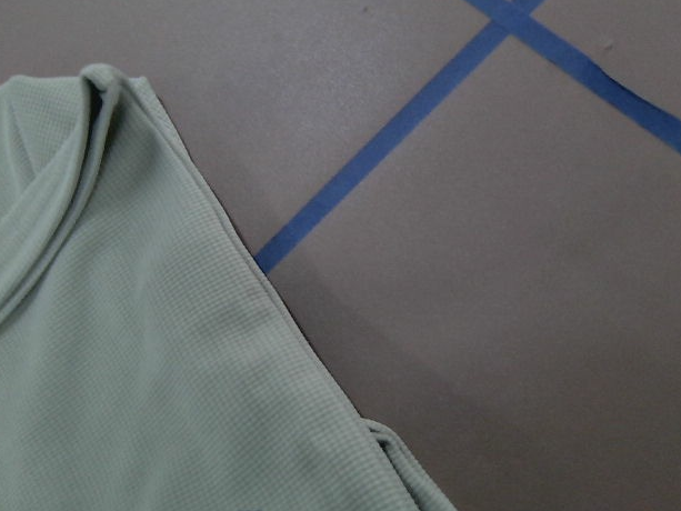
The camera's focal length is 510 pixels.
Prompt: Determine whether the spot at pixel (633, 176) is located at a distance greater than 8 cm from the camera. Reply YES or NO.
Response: YES

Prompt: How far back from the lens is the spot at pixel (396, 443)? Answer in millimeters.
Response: That's 180 mm.

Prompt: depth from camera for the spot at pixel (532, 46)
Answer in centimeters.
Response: Close to 20.1 cm.

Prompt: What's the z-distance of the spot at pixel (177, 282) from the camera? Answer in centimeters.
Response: I'd estimate 20.4 cm.

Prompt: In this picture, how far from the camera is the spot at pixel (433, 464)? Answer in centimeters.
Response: I'd estimate 17.6 cm.

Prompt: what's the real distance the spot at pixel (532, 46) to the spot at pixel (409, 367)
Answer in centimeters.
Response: The distance is about 13.4 cm.

